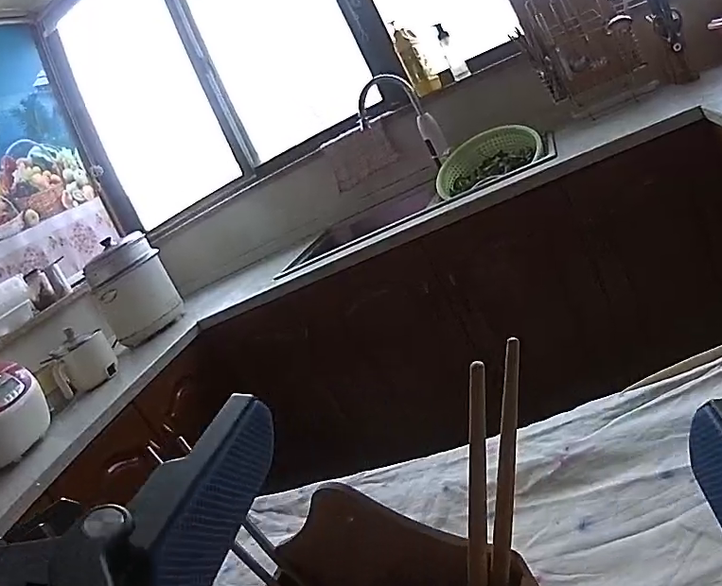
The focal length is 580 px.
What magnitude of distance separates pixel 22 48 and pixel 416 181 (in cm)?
187.7

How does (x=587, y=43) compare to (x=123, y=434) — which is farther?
(x=587, y=43)

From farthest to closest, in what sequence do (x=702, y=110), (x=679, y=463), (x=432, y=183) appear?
(x=432, y=183), (x=702, y=110), (x=679, y=463)

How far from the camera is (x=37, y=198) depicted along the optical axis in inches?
81.10

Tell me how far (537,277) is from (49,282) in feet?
5.327

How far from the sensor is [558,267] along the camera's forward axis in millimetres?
1289

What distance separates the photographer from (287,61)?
81.45 inches

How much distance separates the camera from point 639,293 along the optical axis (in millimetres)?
1254

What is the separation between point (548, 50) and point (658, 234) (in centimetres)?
62.6

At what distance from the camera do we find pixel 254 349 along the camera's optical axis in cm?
162.4

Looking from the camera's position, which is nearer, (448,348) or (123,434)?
(123,434)

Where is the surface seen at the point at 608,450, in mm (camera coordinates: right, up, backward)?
(192, -130, -424)

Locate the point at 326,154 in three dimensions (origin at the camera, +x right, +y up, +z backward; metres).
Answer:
(-0.122, 0.462, -1.934)

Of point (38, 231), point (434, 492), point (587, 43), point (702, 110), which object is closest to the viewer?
point (434, 492)

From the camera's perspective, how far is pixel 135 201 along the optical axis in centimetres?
248.3

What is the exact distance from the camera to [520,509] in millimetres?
426

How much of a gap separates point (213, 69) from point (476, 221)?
1406mm

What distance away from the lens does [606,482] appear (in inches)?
15.65

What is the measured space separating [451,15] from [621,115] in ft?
2.608

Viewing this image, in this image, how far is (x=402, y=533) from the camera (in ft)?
0.764

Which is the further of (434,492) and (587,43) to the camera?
(587,43)

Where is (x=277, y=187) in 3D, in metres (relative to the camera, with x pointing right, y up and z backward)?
(-0.303, 0.369, -2.051)

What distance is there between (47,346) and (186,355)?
59.8 centimetres
